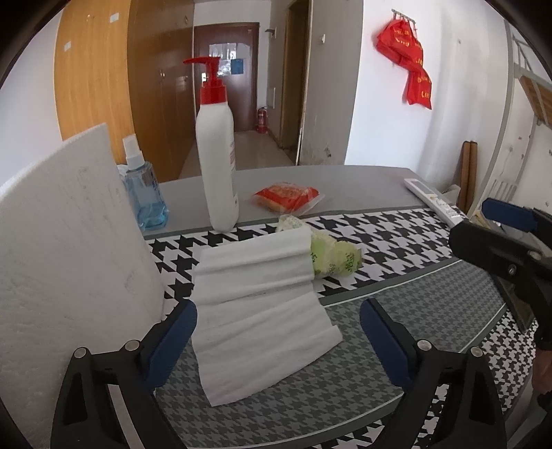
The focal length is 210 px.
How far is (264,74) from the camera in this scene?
8.816ft

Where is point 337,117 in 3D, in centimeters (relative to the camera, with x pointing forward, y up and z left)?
(119.2, 80.4, -39.7)

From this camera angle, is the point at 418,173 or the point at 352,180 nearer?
the point at 352,180

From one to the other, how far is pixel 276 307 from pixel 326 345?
55mm

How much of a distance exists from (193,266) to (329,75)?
1.572m

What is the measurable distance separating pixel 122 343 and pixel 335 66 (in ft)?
5.257

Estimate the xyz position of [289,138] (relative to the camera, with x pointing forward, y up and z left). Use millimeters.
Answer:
(2498, 1298, -154)

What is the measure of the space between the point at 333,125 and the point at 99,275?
151.0cm

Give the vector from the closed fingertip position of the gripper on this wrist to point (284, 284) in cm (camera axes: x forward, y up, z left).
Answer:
(5.9, -0.5, -0.6)

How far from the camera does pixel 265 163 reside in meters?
2.258

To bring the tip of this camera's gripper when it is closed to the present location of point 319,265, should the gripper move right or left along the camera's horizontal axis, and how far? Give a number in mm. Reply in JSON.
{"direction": "right", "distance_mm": 38}

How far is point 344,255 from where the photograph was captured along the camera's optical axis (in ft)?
0.625

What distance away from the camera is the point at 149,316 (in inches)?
5.53

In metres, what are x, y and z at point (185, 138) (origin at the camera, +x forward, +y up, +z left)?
(2.286, 1.288, 1.160)

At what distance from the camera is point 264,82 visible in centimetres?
278.4

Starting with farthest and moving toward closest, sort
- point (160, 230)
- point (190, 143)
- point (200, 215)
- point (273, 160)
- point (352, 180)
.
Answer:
point (190, 143)
point (273, 160)
point (352, 180)
point (200, 215)
point (160, 230)

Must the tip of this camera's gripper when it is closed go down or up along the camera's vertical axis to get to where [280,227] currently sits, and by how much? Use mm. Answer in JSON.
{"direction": "up", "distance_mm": 48}

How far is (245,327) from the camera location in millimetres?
165

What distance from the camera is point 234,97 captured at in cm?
287.4

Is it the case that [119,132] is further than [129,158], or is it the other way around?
[119,132]

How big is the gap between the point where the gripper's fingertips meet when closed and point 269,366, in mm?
62

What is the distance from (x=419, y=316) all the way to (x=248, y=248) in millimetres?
188

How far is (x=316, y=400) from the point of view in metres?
0.122

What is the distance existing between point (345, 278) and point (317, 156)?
63.85 inches

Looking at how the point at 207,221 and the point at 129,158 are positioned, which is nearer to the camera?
the point at 129,158

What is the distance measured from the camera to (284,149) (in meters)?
2.600

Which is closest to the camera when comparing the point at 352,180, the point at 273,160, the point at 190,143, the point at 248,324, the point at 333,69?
the point at 248,324
